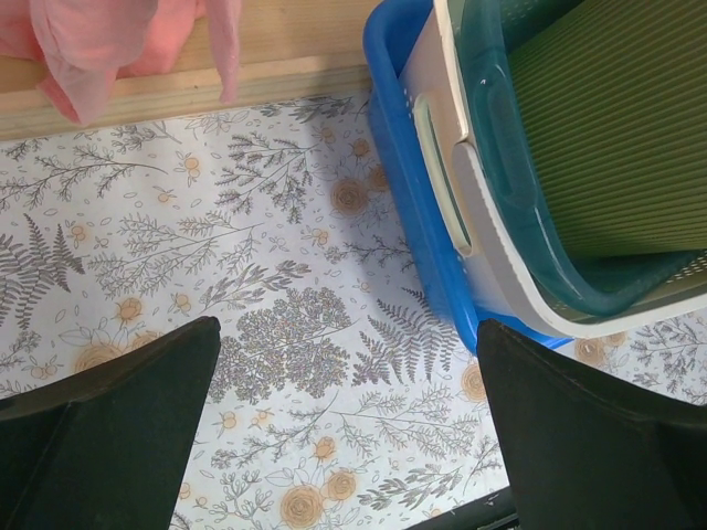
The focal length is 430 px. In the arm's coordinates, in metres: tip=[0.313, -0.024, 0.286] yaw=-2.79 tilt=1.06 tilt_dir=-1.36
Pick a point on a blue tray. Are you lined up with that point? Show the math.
Blue tray: pixel (393, 27)
Going straight down, the gripper lands at: (280, 335)
Gap right in the image ~ 0.069 m
Gap up in the image ~ 0.241 m
Image right, in the arm's axes = (cos(yaw), sin(yaw)) = (cos(-2.79), sin(-2.79)) = (-0.939, -0.344)
Image up, in the arm's axes = (-sin(yaw), cos(yaw)) = (0.344, -0.939)
Move = gap right * image right + gap up * image up = 0.069 * (-0.939, -0.344) + 0.241 * (0.344, -0.939) = (0.018, -0.250) m
Target = tip + move = (0.313, -0.024) + (0.018, -0.250) = (0.331, -0.274) m
Distance to move = sqrt(0.018**2 + (-0.250)**2) = 0.251 m
Lined up (within 0.02 m)? 0.251 >= 0.02, so no
